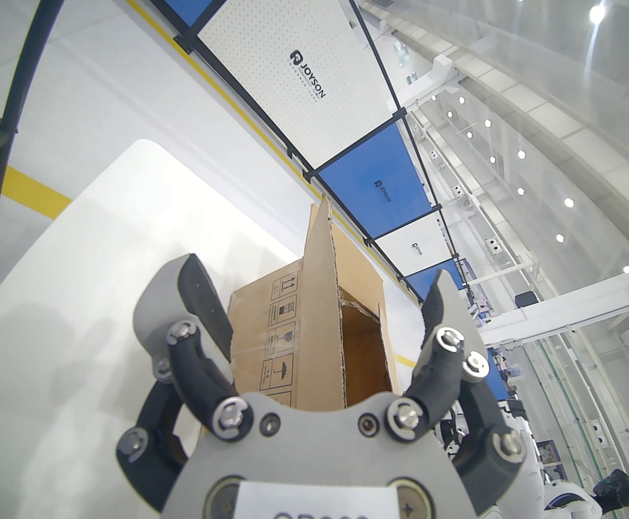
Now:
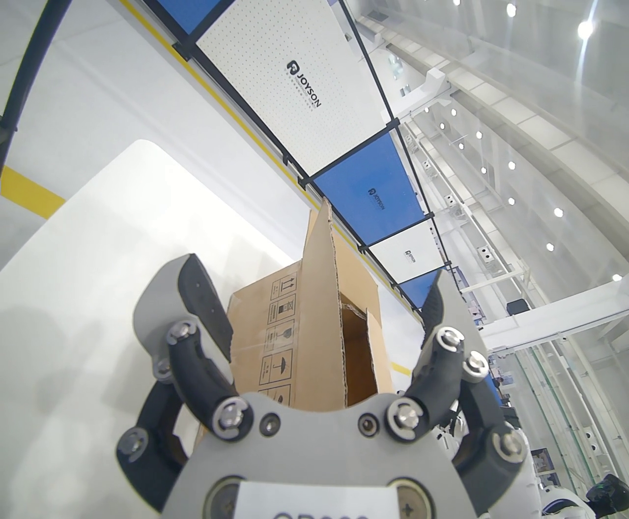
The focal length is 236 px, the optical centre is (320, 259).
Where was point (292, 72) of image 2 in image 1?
[295, 62]
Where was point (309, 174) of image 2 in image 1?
[314, 166]
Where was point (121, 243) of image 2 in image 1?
[124, 245]
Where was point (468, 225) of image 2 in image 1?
[476, 216]
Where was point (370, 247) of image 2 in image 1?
[376, 240]
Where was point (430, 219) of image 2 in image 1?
[438, 211]
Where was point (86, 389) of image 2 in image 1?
[93, 390]
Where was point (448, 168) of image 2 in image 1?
[456, 158]
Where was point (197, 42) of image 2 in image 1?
[199, 34]
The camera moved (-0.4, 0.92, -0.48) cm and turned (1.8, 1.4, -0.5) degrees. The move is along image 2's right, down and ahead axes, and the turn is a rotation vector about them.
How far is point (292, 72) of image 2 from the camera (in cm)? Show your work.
In image 1: (295, 62)
Lens distortion: too large to triangulate
Estimated depth ≈ 182.6 cm
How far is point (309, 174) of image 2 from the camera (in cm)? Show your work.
In image 1: (314, 166)
Lens distortion: small
Without the rotation = (314, 166) rotated by (-1.8, -1.4, 0.5) degrees = (309, 174)
Shift in x = 309 − 309 = 0 px, too small to triangulate
Estimated depth ≈ 257.9 cm
